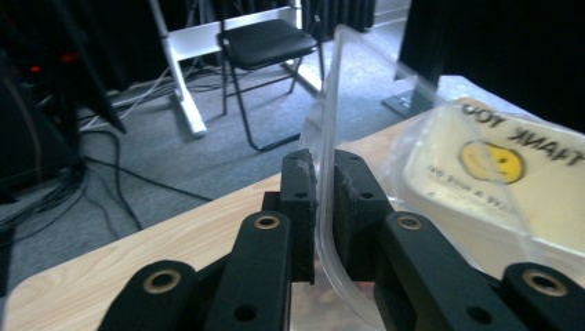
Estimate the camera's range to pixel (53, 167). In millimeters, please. 1195
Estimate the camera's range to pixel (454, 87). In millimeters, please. 1668
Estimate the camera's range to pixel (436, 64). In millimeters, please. 1391
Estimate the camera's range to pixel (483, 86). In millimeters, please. 1389
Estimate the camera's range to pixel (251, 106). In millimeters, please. 1644
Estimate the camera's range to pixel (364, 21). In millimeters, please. 2291
